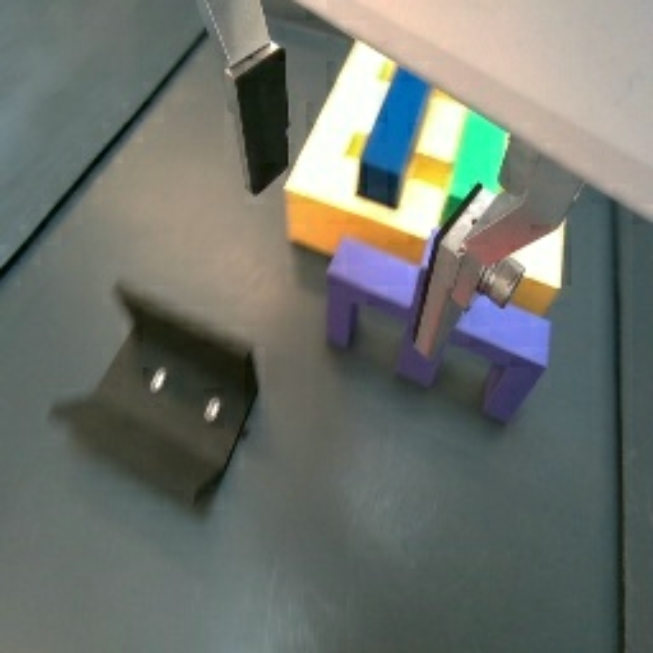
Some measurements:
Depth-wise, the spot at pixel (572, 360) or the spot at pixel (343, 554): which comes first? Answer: spot at pixel (343, 554)
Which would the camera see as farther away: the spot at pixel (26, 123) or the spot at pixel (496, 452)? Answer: spot at pixel (26, 123)
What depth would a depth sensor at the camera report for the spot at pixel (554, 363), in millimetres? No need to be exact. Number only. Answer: 337
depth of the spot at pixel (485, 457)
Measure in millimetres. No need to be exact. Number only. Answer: 302
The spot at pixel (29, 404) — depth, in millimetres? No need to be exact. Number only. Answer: 317
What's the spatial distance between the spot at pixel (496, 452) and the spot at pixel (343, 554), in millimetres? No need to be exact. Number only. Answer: 131
